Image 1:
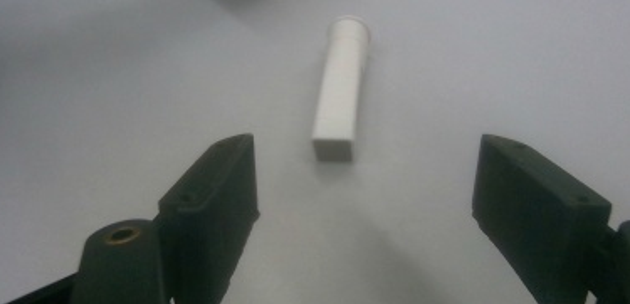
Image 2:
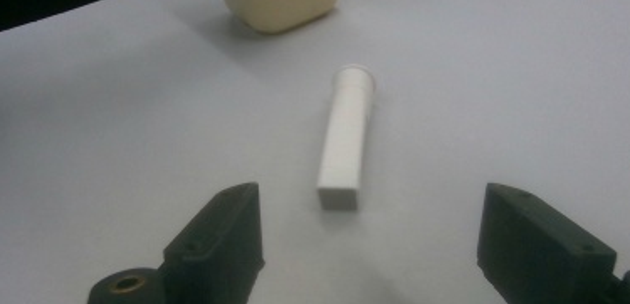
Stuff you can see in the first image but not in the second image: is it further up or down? Down.
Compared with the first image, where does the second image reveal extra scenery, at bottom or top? Top.
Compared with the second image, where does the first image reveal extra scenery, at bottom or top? Bottom.
